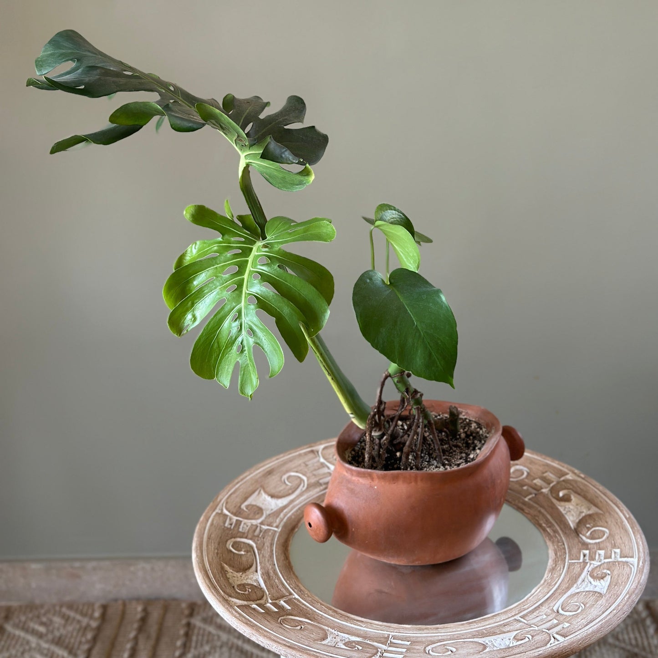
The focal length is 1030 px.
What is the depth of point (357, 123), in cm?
181.0
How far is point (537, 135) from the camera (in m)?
1.808
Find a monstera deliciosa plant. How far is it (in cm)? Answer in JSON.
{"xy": [264, 253], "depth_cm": 127.2}
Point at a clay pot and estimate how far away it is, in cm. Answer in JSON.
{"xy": [416, 499], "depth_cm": 128.7}
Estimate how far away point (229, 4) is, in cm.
174.8
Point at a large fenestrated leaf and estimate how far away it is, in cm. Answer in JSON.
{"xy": [182, 111], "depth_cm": 123.9}
